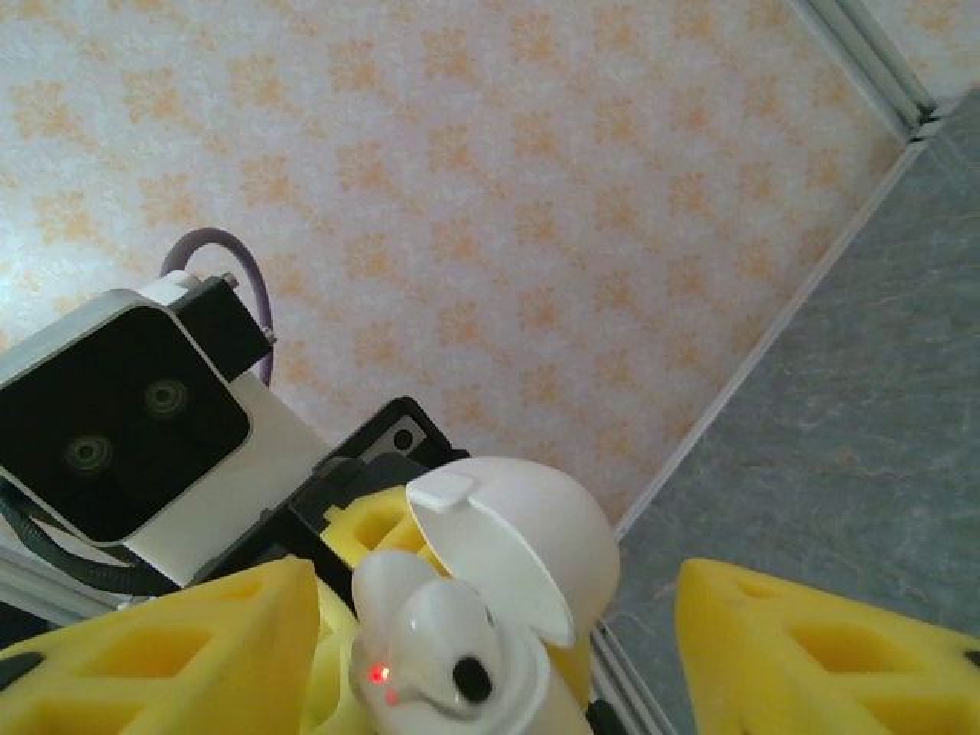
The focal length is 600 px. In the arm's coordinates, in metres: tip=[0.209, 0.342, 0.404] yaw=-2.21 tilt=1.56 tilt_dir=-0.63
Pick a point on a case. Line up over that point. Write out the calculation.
Case: pixel (529, 697)
Where the gripper would land: (498, 587)
Gap right in the picture ~ 0.007 m
Gap up in the picture ~ -0.022 m
Picture right, in the arm's axes = (cos(yaw), sin(yaw)) = (cos(-2.21), sin(-2.21)) = (-0.597, -0.803)
Picture up, in the arm's axes = (-sin(yaw), cos(yaw)) = (0.803, -0.597)
Move = gap right * picture right + gap up * picture up = 0.007 * (-0.597, -0.803) + (-0.022) * (0.803, -0.597) = (-0.022, 0.008) m
Target = tip + move = (0.209, 0.342) + (-0.022, 0.008) = (0.187, 0.350) m
Length of the move = sqrt((-0.022)**2 + 0.008**2) = 0.023 m
Lined up before moving (within 0.02 m)? 0.023 >= 0.02, so no
